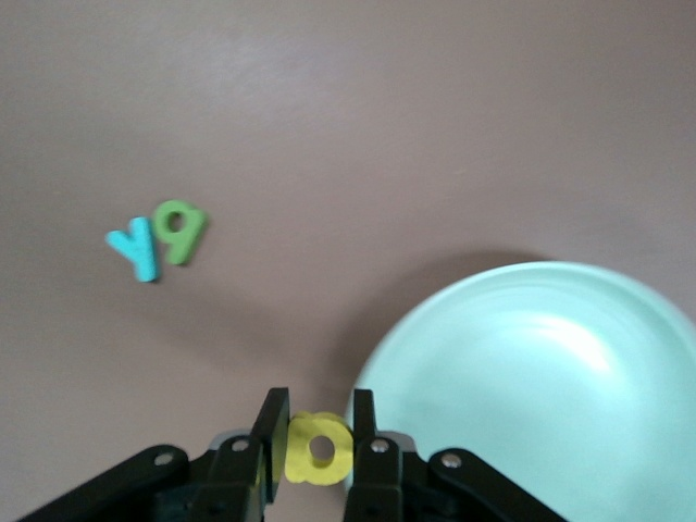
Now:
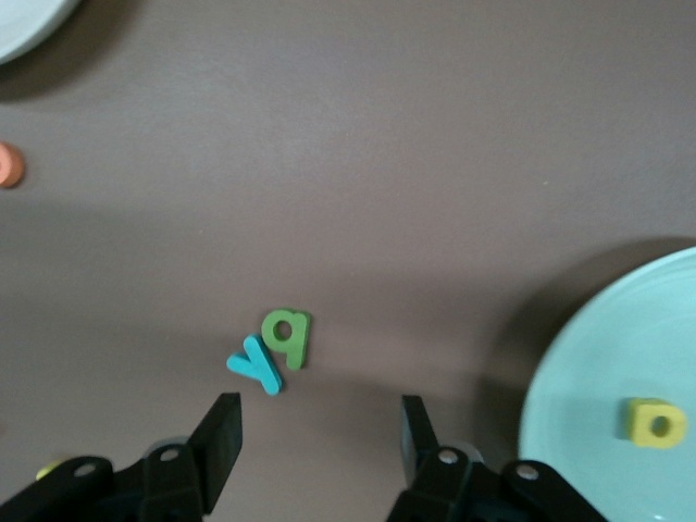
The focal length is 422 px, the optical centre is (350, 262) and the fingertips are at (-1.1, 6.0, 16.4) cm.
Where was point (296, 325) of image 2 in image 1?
[191, 221]
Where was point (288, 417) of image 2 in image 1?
[151, 308]
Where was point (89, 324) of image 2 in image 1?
out of view
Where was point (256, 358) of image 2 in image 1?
[139, 240]
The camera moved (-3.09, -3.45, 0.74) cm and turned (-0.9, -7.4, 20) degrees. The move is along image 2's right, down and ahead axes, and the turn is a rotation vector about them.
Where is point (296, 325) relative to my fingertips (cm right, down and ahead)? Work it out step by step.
In image 1: (191, 221)
Lens distortion: small
Without the rotation = (191, 221) rotated by (0.9, 7.4, -20) degrees = (244, 262)
Shift in y = 262 - 325 = -63 px
Pixels from centre = 262 - 262 = 0 px
Depth = (focal length * move down - pixels from centre * move ahead) / shift = (422 * (-3.45) - 0 * 0.74) / (-63) = (-1455.9 - 0) / (-63) = -1455.9 / (-63) = 23.1 cm
Right of the camera = (x - centre x) * depth / focal length = (296 - 350) * 23.1 / 422 = -3.0 cm
Down from the camera = (y - centre y) * depth / focal length = (325 - 262) * 23.1 / 422 = 3.4 cm
Offset = (right, down, depth) - fingertips = (-3.0, 3.4, 23.1) - (-1.1, 6.0, 16.4) = (-1.9, -2.6, 6.7) cm
Between the fingers? no
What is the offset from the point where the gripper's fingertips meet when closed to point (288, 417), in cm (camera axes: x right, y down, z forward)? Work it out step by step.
In image 1: (151, 308)
Lens distortion: small
Without the rotation = (151, 308) rotated by (0.9, 7.4, -20) degrees = (238, 352)
Shift in y = 352 - 417 = -65 px
Pixels from centre = 352 - 262 = 90 px
Depth = (focal length * move down - pixels from centre * move ahead) / shift = (422 * (-3.45) - 90 * 0.74) / (-65) = (-1455.9 - 66.6) / (-65) = -1522.5 / (-65) = 23.4 cm
Right of the camera = (x - centre x) * depth / focal length = (288 - 350) * 23.4 / 422 = -3.4 cm
Down from the camera = (y - centre y) * depth / focal length = (417 - 262) * 23.4 / 422 = 8.6 cm
Offset = (right, down, depth) - fingertips = (-3.4, 8.6, 23.4) - (-1.1, 6.0, 16.4) = (-2.3, 2.6, 7.0) cm
Between the fingers? no
